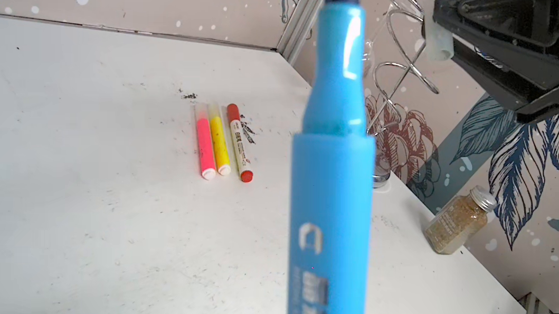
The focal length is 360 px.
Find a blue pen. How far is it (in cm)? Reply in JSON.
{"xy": [334, 146], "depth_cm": 5.5}
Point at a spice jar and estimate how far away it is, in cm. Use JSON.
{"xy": [461, 219], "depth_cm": 56.3}
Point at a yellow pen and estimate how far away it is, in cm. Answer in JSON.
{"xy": [214, 108], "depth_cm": 51.4}
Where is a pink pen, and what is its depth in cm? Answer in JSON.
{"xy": [207, 161], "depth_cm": 42.6}
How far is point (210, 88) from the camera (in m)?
0.563
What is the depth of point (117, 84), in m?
0.451
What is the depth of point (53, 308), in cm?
25.2
